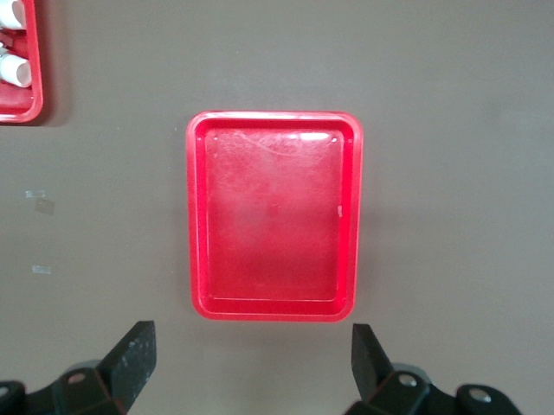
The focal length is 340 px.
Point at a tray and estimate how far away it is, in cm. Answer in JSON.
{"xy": [273, 216], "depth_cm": 54.7}
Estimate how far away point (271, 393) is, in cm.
59.9
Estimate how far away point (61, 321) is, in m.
0.588
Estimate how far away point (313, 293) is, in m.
0.564
